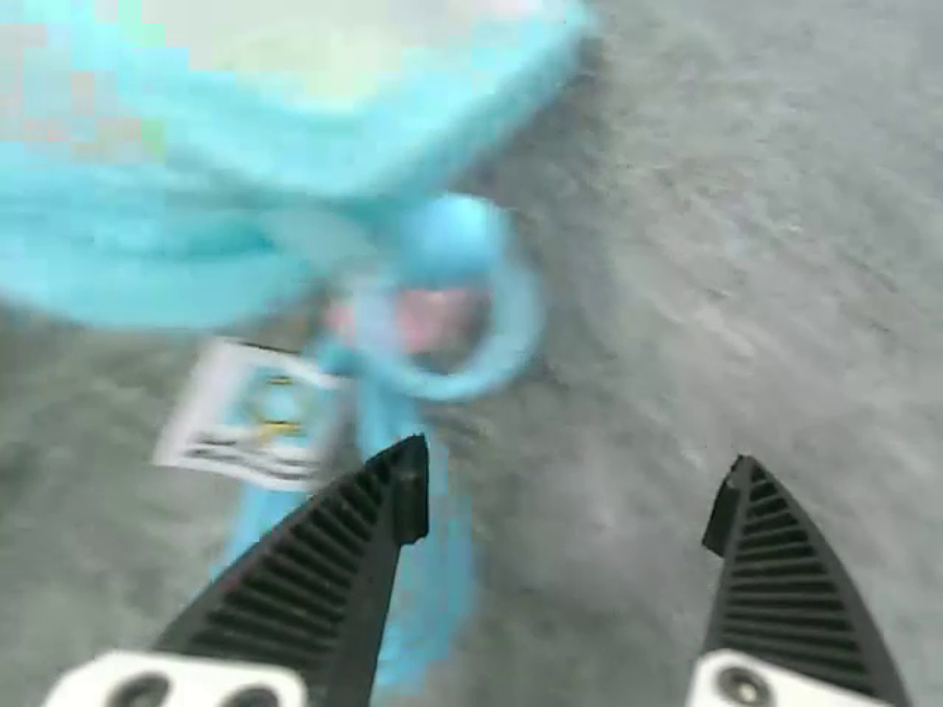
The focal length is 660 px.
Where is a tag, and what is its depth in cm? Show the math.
Location: (260, 419)
Edges: (182, 400), (339, 435)
Size in the image = sqrt((339 - 182)**2 + (435 - 400)**2) = 161 px
Real size ~ 4.0 cm
Depth = focal length * real size / size in the image = 660 * 4.0 / 161 = 16.4 cm
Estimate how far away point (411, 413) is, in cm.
17.4
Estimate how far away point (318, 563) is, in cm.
9.4
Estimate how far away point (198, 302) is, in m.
0.176
